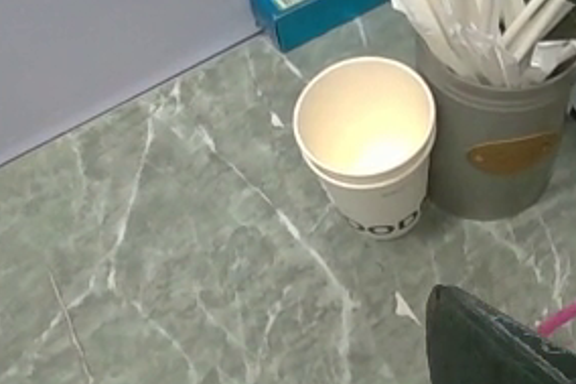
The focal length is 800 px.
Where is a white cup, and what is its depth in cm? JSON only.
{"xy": [366, 116], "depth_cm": 51.3}
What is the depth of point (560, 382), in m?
0.094
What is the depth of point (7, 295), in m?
0.631
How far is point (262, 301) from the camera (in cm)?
58.9
